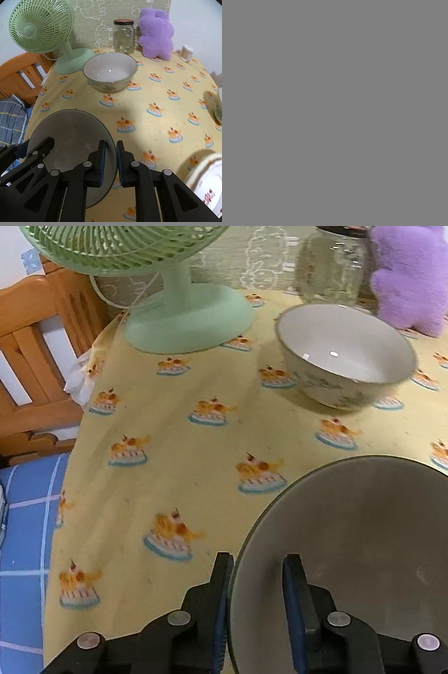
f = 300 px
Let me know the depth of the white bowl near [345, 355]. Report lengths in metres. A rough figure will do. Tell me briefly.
0.27 m from the camera.
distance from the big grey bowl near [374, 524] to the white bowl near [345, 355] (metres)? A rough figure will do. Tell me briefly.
0.20 m or so.
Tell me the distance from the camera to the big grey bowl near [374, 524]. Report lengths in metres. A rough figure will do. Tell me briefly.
About 0.13 m.
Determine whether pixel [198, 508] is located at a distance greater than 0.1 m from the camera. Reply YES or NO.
YES.
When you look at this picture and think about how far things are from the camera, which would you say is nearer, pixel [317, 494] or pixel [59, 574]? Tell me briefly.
It looks like pixel [317, 494] is nearer.
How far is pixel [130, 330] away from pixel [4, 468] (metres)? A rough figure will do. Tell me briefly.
It comes to 0.58 m.
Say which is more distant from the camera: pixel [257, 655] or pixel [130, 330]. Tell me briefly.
Pixel [130, 330], I'd say.
